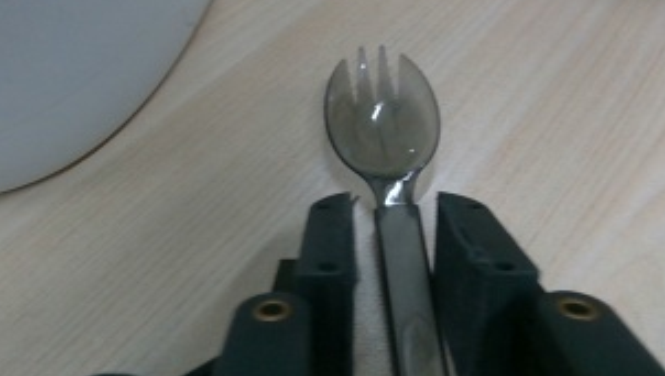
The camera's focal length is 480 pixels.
the grey spork seen at (382, 128) depth estimate	156 millimetres.
depth excess of the surface at (161, 53) over the surface at (82, 212)	36 millimetres.
distance the surface at (375, 27) to the surface at (161, 53)	86 millimetres.
range the surface at (82, 212) to the grey spork seen at (382, 128)	97 millimetres.
the surface at (227, 201) → the surface at (84, 102) length	70 millimetres.
